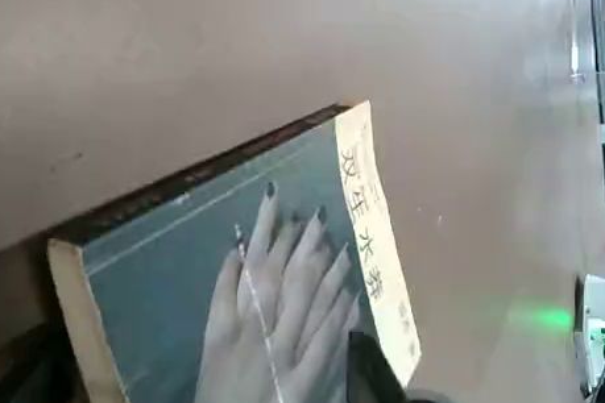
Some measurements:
**What is the projected distance from the fingertips to the book along the approach direction? [cm] Return JSON.**
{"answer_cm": 1.3}

**In the image from the wrist camera, what shift lines the gripper up on the book? [cm] Return JSON. Count left and up as positive.**
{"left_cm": 0.0, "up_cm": 1.2}

